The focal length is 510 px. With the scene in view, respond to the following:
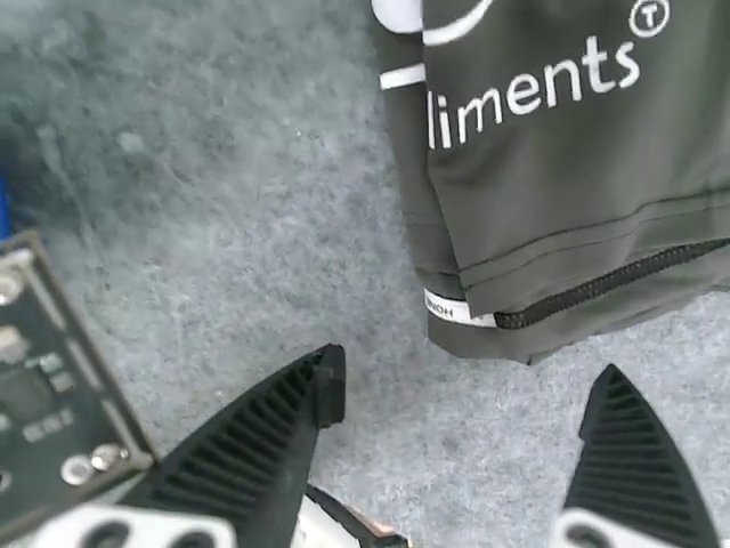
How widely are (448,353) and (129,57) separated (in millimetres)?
171

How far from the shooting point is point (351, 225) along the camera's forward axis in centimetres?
20.8

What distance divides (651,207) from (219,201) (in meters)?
0.165

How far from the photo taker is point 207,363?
0.226 meters

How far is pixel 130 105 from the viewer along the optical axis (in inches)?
7.54

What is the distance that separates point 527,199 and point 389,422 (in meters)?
0.120

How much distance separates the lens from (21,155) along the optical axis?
0.642 ft

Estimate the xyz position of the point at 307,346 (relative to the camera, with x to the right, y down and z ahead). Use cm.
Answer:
(-3.0, 3.1, 22.5)

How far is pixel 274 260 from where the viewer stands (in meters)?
0.212

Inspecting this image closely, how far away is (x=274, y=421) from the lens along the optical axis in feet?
0.330

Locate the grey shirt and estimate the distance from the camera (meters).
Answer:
(570, 171), 0.186 meters

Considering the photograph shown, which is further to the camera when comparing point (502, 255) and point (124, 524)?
point (502, 255)

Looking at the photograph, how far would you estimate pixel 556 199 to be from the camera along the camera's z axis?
0.188 meters

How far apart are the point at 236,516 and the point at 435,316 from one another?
0.446 ft

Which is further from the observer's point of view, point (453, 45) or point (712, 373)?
point (712, 373)

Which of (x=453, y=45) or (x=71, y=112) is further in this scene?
(x=71, y=112)

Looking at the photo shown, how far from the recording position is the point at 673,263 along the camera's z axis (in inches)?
7.67

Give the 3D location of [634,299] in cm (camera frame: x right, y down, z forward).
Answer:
(9.9, 1.0, 19.8)
